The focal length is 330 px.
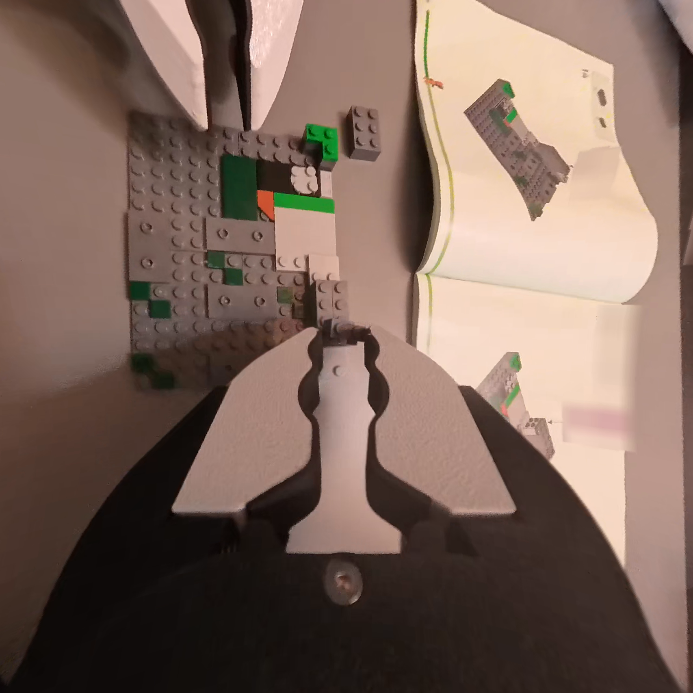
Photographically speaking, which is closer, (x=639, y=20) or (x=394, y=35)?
(x=394, y=35)

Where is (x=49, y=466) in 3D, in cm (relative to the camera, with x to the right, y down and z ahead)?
(-12.5, 5.1, 13.6)

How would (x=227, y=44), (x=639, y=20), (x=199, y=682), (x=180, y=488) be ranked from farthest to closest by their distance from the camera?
(x=639, y=20) > (x=227, y=44) > (x=180, y=488) > (x=199, y=682)

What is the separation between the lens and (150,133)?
0.508 feet

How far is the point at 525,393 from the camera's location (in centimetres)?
21.5

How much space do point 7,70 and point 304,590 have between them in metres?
0.227

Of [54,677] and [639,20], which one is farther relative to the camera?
[639,20]

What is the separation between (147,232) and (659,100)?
411mm

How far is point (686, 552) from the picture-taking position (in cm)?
26.0

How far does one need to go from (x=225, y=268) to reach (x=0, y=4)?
0.465 ft

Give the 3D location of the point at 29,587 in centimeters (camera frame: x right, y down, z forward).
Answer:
(-13.0, 9.9, 13.1)

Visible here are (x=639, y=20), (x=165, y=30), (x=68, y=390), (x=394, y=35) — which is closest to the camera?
(x=165, y=30)

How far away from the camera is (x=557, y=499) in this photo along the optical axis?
65 mm

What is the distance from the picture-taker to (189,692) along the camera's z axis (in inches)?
1.52

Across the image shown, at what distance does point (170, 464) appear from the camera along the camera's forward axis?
0.233ft

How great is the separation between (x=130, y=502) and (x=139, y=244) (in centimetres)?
12.4

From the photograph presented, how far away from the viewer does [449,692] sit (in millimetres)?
39

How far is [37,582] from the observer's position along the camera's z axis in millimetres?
132

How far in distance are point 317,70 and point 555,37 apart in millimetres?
197

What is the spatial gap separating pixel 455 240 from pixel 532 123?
0.413 ft

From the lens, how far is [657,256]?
0.270m

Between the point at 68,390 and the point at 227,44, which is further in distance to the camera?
the point at 227,44

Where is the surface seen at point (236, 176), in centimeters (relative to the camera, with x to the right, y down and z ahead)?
(-5.4, -8.4, 16.3)
